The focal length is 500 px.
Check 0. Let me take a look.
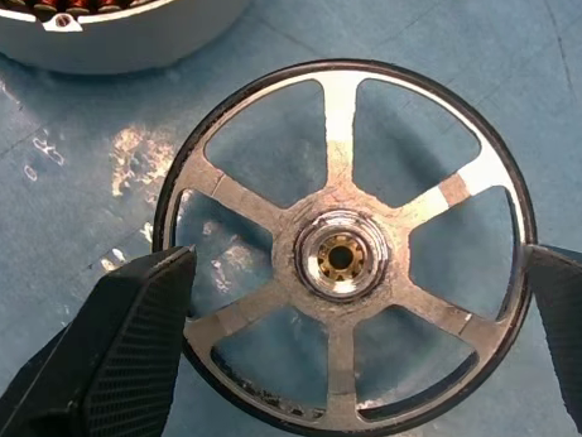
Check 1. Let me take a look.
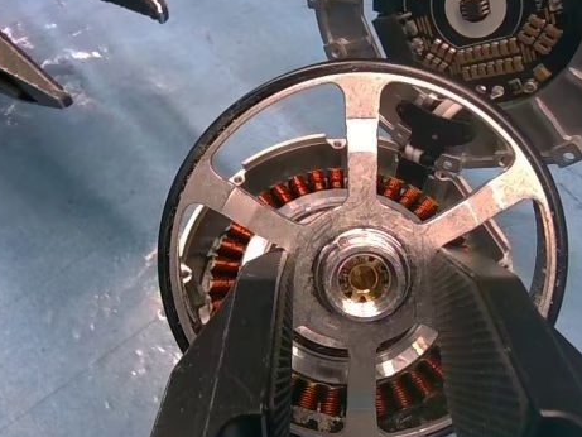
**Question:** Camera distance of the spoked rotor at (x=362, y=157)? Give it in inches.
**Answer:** 3.9 inches

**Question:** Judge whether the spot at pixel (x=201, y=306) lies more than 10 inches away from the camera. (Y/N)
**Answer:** N

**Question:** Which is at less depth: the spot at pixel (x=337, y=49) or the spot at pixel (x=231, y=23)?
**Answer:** the spot at pixel (x=337, y=49)

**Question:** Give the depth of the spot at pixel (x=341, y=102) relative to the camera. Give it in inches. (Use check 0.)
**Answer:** 4.1 inches

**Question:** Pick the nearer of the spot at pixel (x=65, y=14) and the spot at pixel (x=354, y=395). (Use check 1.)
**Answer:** the spot at pixel (x=354, y=395)

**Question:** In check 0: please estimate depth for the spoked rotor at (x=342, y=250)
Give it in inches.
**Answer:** 4.0 inches

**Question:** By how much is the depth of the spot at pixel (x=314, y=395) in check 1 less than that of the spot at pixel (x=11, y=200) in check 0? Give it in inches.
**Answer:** 1.0 inches

